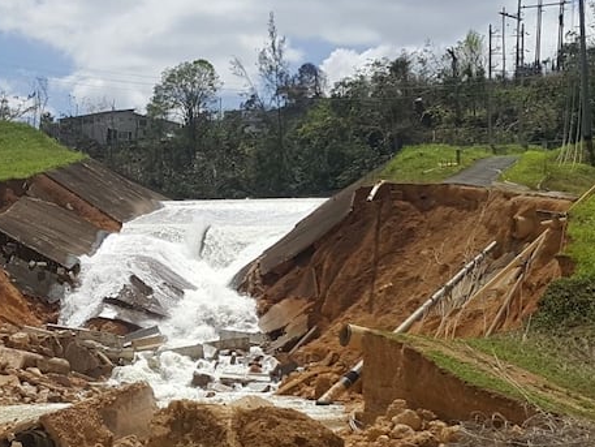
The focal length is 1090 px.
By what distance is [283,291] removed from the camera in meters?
28.6

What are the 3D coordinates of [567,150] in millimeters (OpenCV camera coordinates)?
(8697, -2350, 36206)

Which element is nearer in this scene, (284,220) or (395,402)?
(395,402)

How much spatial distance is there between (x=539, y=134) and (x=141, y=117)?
84.5 ft

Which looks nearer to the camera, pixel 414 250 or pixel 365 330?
pixel 365 330

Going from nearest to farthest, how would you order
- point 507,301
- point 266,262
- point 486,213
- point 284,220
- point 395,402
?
point 395,402 → point 507,301 → point 486,213 → point 266,262 → point 284,220

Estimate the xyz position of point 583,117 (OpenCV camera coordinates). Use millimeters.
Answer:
(9047, -3331, 35509)

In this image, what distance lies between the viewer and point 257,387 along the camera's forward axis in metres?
22.3

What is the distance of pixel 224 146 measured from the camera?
58.7m

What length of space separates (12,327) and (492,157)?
2073 centimetres

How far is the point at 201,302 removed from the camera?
29369mm

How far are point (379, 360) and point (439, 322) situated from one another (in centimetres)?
475

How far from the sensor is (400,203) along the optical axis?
28.2 metres

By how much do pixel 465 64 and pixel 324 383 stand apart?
1720 inches

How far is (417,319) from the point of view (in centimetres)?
2132

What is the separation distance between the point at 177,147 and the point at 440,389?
46.2 meters

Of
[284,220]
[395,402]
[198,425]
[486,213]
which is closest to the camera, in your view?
[198,425]

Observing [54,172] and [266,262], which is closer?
[266,262]

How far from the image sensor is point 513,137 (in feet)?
172

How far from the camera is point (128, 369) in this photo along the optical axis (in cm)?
2349

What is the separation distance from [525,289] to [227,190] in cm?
3722

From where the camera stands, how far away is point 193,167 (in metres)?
58.5

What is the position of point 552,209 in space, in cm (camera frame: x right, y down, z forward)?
(509, -28, 2232)
